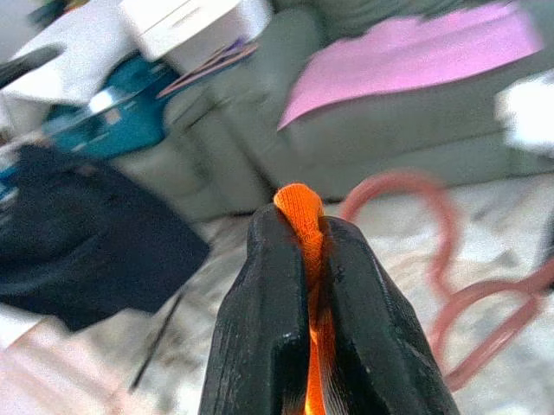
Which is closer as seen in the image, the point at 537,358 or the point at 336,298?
the point at 336,298

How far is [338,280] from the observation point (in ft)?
0.22

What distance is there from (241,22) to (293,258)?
1180 millimetres

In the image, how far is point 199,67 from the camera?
3.721ft

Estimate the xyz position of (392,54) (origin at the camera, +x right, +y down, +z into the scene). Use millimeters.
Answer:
(301, -404, 915)

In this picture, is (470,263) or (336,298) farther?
(470,263)

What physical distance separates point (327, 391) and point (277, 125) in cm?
98.1

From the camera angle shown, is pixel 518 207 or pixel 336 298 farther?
pixel 518 207

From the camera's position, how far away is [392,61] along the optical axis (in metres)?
0.89

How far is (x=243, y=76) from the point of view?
3.170ft

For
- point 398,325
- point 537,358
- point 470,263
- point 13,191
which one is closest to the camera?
point 398,325

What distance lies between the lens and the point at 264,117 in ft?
3.30

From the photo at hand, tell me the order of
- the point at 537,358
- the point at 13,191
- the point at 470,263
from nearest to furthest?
1. the point at 13,191
2. the point at 537,358
3. the point at 470,263

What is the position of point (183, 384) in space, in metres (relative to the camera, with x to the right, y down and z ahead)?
(-0.271, 0.508, 0.988)

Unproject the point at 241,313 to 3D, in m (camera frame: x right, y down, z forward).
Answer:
(-0.007, 0.019, 0.062)

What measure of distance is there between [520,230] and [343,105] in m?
0.56

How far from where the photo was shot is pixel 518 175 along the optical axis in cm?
95.9

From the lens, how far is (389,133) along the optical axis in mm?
905

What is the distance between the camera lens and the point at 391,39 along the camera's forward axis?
98.0cm

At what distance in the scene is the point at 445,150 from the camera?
92.6 cm

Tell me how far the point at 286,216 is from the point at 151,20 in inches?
47.59

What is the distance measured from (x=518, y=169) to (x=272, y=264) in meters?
1.10

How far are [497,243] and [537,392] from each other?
1.154 feet
